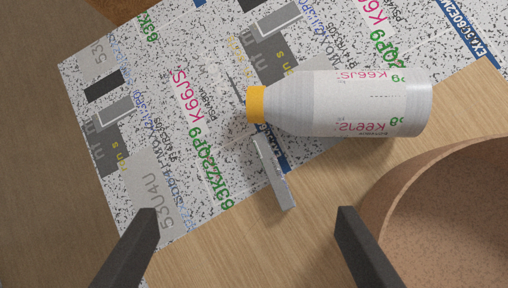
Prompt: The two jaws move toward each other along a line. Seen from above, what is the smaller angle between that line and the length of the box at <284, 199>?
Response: 67 deg.

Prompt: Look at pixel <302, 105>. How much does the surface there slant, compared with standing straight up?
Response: 73 deg.

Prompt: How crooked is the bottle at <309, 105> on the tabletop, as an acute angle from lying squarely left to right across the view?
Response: 2 deg.

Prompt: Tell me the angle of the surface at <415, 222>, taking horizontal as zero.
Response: 0 deg.

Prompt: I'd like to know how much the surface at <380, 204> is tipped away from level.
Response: 88 deg.

